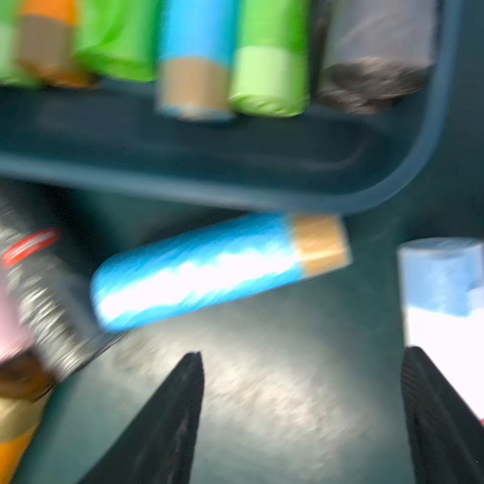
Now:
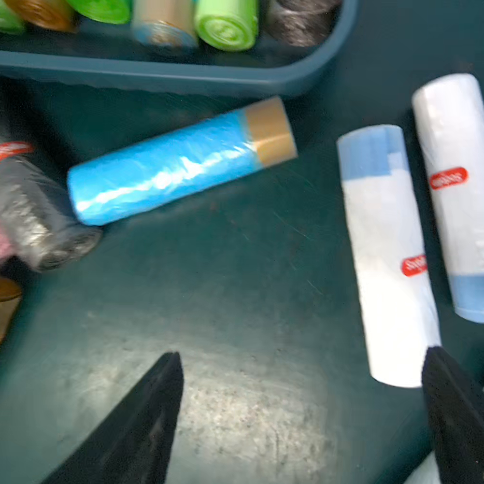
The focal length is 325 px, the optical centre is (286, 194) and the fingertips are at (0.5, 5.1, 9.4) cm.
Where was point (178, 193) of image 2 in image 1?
[215, 303]
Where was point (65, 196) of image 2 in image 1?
[92, 306]
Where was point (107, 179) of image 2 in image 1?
[137, 290]
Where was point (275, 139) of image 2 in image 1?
[327, 254]
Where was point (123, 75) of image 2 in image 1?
[149, 189]
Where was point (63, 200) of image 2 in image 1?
[91, 308]
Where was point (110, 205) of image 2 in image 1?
[140, 316]
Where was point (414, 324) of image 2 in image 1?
out of view
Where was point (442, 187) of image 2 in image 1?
out of view
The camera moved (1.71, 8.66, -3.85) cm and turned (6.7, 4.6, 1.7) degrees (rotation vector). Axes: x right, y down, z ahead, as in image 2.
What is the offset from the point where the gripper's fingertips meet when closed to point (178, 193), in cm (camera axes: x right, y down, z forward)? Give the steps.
Match in image 1: (215, 303)
Lens distortion: small
Without the rotation = (215, 303) rotated by (-6.7, -4.6, -1.7) degrees = (187, 353)
Disparity in y = 353 - 193 = 160 px
Pixels from centre = 353 - 194 = 159 px
Depth = (focal length · move down - pixels from centre · move ahead) / disparity = (325 · 8.66 - 159 · (-3.85)) / 160 = (2814.5 - (-612.15)) / 160 = 3426.65 / 160 = 21.4 cm
Right of the camera = (x - centre x) · depth / focal length = (178 - 286) · 21.4 / 325 = -7.1 cm
Down from the camera = (y - centre y) · depth / focal length = (193 - 194) · 21.4 / 325 = -0.1 cm
From the fingertips = (right, down, depth) - fingertips = (-7.1, -0.1, 21.4) - (0.5, 5.1, 9.4) = (-7.6, -5.2, 12.0) cm
Is that point where the fingertips would close? no
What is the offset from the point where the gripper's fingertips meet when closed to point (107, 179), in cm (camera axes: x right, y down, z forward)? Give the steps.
Match in image 1: (137, 290)
Lens distortion: small
Without the rotation = (137, 290) rotated by (-6.7, -4.6, -1.7) degrees = (100, 343)
Disparity in y = 343 - 179 = 164 px
Pixels from centre = 343 - 194 = 149 px
Depth = (focal length · move down - pixels from centre · move ahead) / disparity = (325 · 8.66 - 149 · (-3.85)) / 164 = (2814.5 - (-573.65)) / 164 = 3388.15 / 164 = 20.7 cm
Right of the camera ≈ -11.4 cm
Down from the camera ≈ -0.8 cm
From the fingertips = (right, down, depth) - fingertips = (-11.4, -0.8, 20.7) - (0.5, 5.1, 9.4) = (-11.9, -5.9, 11.3) cm
Is that point where the fingertips would close? no
